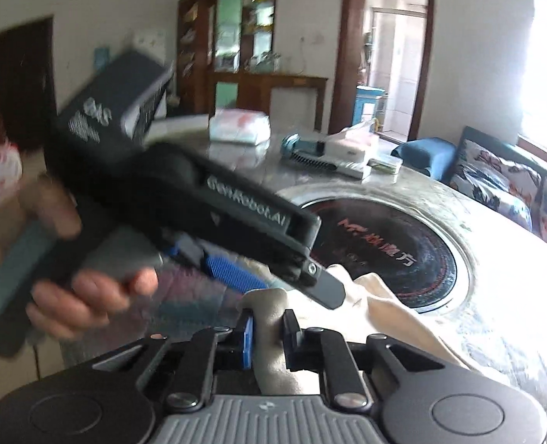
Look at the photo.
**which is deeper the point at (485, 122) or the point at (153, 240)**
The point at (485, 122)

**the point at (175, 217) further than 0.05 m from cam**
Yes

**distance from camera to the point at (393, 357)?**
Approximately 0.070 m

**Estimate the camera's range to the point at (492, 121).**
Approximately 1.501 m

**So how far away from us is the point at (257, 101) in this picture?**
Approximately 2.469 m

